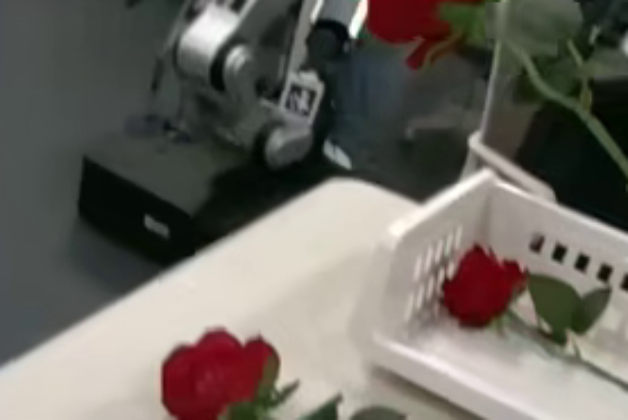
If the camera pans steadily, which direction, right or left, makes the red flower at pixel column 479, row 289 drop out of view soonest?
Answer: Left.
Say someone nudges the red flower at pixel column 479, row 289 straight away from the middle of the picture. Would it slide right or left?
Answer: Right.
